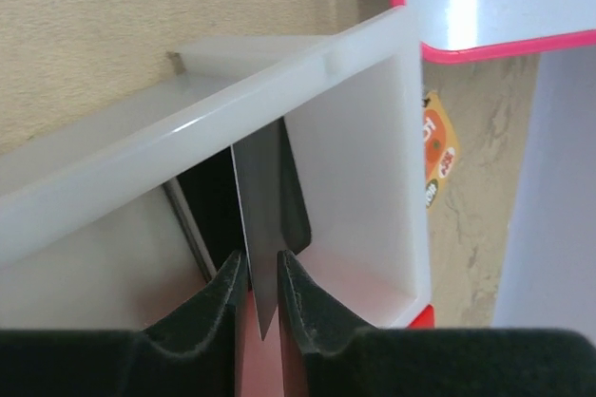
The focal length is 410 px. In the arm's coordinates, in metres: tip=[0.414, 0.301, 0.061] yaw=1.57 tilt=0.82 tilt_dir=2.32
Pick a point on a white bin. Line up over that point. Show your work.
White bin: at (30, 241)
Where the gripper would land: (218, 230)
Error right in the picture ≈ -0.073 m
Error up in the picture ≈ 0.039 m, after correcting for the viewing angle (in raw pixels, the point is below the landing spot)
Picture right, in the arm's axes = (cos(yaw), sin(yaw)) = (cos(1.57), sin(1.57)) = (0.001, 1.000)
Picture up, in the arm's axes = (-sin(yaw), cos(yaw)) = (-1.000, 0.001)
Move = error right × picture right + error up × picture up = -0.073 × (0.001, 1.000) + 0.039 × (-1.000, 0.001) = (-0.039, -0.073) m
Target = tip + move = (0.414, 0.301) + (-0.039, -0.073) = (0.375, 0.228) m
Distance to move = √((-0.039)² + (-0.073)²) = 0.083 m
Lined up to begin with (within 0.02 m)? 0.083 ≥ 0.02, so no
